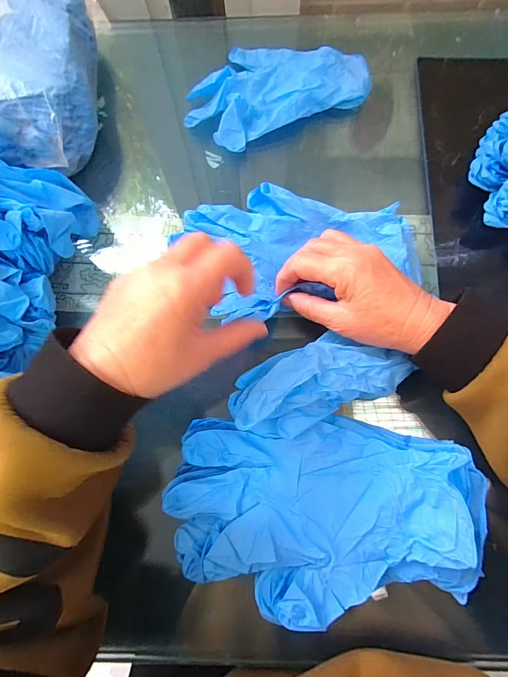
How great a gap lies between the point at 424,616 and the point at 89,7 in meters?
0.757

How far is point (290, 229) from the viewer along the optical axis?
1.065 ft

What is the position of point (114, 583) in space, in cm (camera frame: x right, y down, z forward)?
(-12.6, 22.3, 30.1)

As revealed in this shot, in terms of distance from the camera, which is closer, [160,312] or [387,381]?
[160,312]

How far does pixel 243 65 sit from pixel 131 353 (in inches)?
15.98

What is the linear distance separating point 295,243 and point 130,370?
213 millimetres

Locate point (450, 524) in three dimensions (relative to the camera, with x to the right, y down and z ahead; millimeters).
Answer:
(137, 129, 231)

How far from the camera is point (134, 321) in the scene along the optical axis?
0.196 metres

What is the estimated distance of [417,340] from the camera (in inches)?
9.95

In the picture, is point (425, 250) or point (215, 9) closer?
point (425, 250)

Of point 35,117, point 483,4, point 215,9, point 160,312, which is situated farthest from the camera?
point 483,4

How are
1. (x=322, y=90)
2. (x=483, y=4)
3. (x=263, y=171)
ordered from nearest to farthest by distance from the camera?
(x=322, y=90)
(x=263, y=171)
(x=483, y=4)

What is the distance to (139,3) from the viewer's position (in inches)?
18.70

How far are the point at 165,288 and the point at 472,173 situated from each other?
0.353m

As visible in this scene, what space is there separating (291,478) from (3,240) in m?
0.319

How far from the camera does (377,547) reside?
24.6 cm

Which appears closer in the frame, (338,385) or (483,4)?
(338,385)

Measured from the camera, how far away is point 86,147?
14.44 inches

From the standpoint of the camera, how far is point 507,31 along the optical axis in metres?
1.098

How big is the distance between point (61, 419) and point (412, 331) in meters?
0.241

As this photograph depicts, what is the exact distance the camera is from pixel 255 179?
79.3cm

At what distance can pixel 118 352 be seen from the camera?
190 millimetres

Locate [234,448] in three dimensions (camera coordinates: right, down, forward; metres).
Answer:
(-0.016, 0.090, 0.270)
